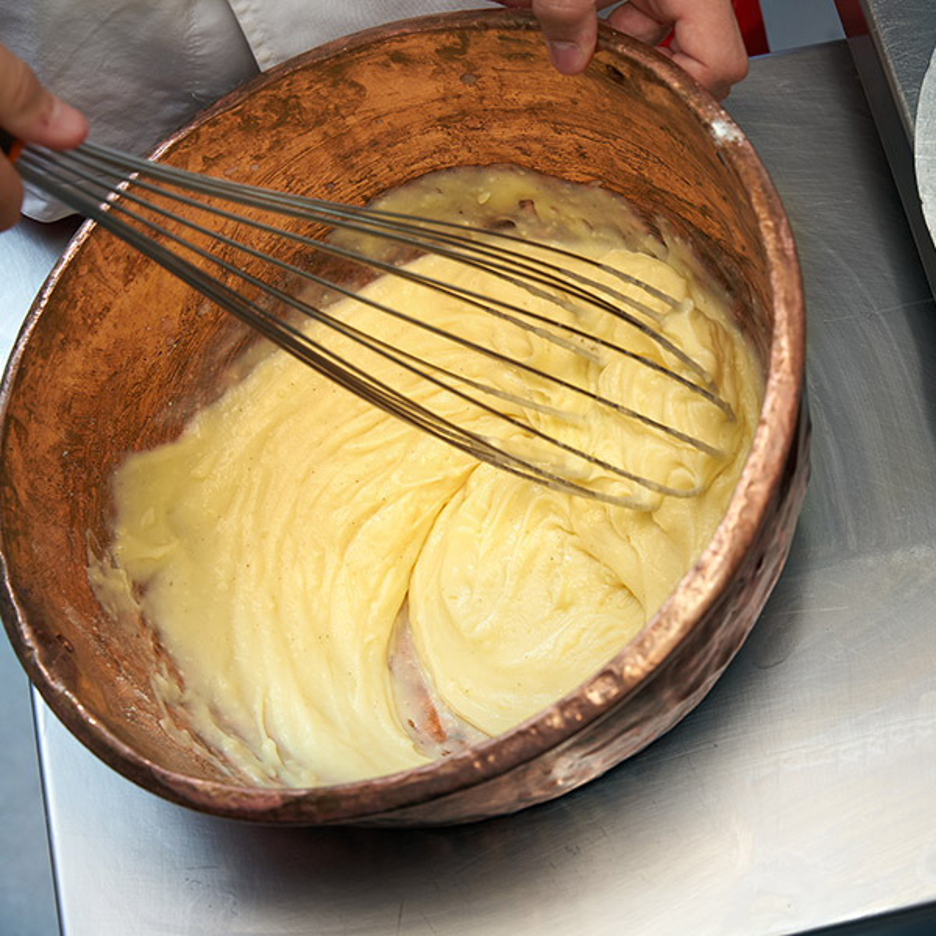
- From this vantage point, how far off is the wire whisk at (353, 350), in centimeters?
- 59.7 centimeters.
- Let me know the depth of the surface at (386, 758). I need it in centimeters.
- 52.9 centimeters or so.
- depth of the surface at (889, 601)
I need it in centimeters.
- Its depth is about 51.9 centimeters.
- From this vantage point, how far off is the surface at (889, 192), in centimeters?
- 57.0 centimeters from the camera.
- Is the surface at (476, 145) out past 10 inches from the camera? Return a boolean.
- True
